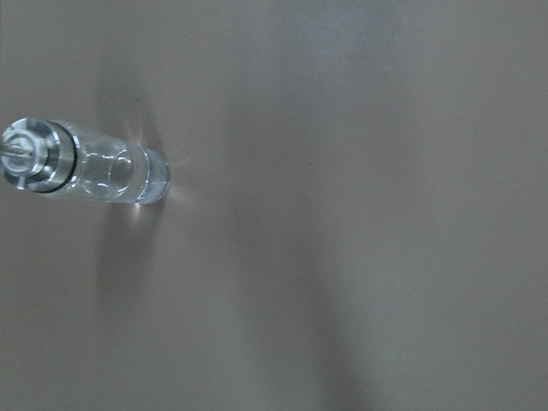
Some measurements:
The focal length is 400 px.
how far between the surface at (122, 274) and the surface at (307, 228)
Looks like 21 centimeters.
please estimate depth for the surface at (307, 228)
Estimated at 41 centimeters.
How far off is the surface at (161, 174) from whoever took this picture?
39 centimeters or so.
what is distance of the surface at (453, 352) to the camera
39 centimeters or so.
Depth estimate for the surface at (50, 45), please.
45 centimeters.
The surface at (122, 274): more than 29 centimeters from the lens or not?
yes
